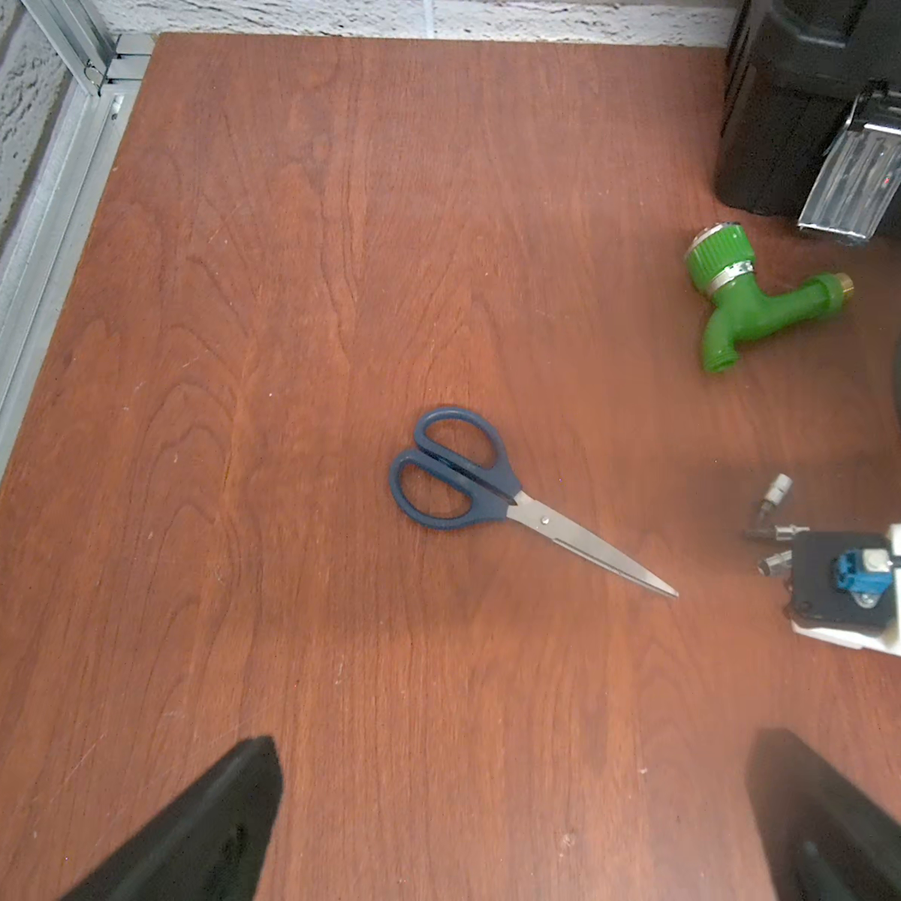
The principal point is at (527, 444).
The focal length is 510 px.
Tell me where the green plastic tap is, measured from the fingertips: x, y, z in metres, camera axes x right, y down, z forward. -> (0.143, -0.136, 0.214)
State the position of the scissors relative to the fingertips of the gripper as x, y, z values in metres, with the camera axes being x right, y down, z forward. -> (-0.015, -0.036, 0.187)
